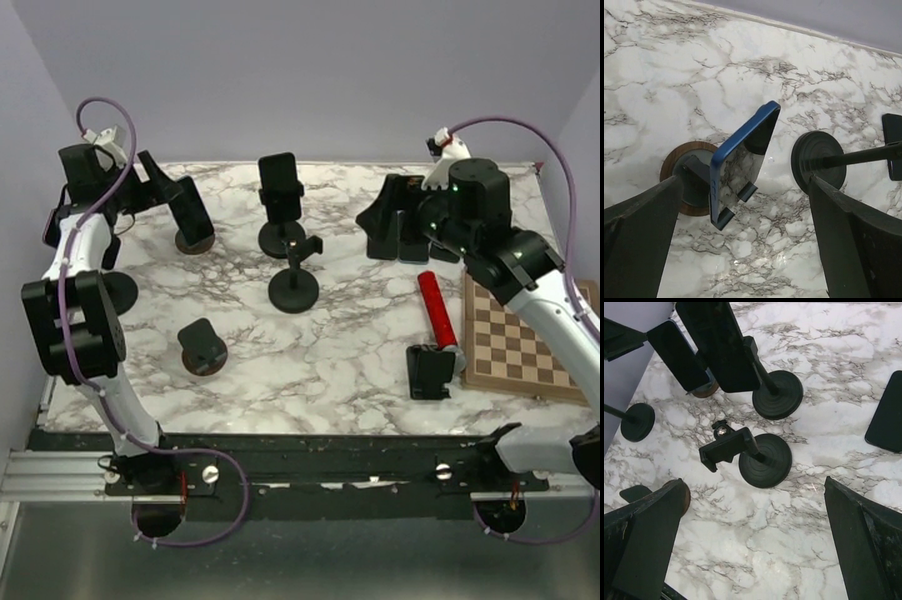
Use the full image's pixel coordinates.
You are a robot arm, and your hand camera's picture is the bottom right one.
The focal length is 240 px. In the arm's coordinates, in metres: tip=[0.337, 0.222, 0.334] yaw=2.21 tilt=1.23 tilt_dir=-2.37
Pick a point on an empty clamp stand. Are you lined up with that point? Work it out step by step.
Empty clamp stand: pixel (726, 446)
Where the gripper would land if lowered straight down: (826, 517)
Error right in the picture ≈ -0.093 m
Error up in the picture ≈ 0.081 m
Picture right, in the arm's axes = (cos(yaw), sin(yaw)) = (cos(2.21), sin(2.21)) = (-0.597, 0.803)
Picture up, in the arm's axes = (-sin(yaw), cos(yaw)) = (-0.803, -0.597)
Move = error right × picture right + error up × picture up = -0.093 × (-0.597, 0.803) + 0.081 × (-0.803, -0.597) = (-0.010, -0.123) m
Target = tip + move = (0.337, 0.222) + (-0.010, -0.123) = (0.327, 0.099) m
Distance to move = √((-0.010)² + (-0.123)²) = 0.123 m
Lined up (within 0.02 m)? 0.123 ≥ 0.02, so no
